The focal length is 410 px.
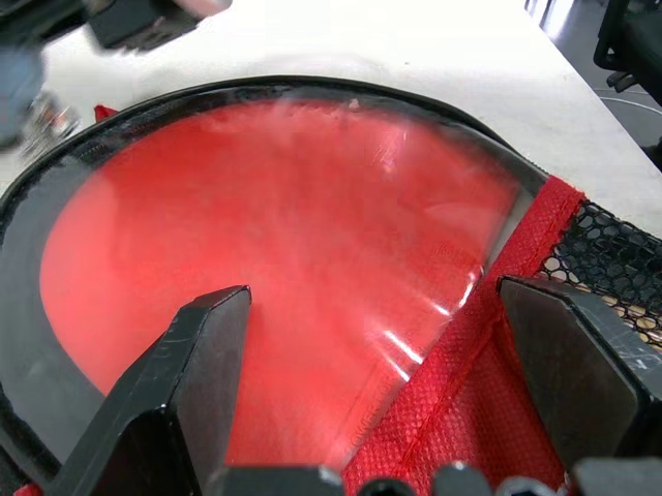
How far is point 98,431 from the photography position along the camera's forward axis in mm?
56

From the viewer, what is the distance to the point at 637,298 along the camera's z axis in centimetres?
10.4

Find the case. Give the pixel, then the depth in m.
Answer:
(455, 412), 0.096 m

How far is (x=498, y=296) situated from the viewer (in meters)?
0.105

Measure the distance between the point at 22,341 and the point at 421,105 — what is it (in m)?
0.169

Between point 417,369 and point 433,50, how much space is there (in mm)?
238

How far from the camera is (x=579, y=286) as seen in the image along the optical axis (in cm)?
11.1

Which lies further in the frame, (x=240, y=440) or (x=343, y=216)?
(x=343, y=216)

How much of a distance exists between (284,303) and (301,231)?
0.028 meters

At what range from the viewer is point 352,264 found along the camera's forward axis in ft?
0.406

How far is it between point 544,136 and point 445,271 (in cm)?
12.5

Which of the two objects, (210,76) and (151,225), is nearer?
(151,225)

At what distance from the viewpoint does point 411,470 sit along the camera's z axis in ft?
0.280

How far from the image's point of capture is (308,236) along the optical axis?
0.432ft

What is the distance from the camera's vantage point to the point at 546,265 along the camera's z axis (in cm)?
11.6

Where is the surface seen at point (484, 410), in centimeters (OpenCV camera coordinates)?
(3.5, 3.7, 9.4)

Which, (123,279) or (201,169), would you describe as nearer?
(123,279)

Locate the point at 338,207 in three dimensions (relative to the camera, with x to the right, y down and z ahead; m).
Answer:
(0.002, -0.015, 0.140)
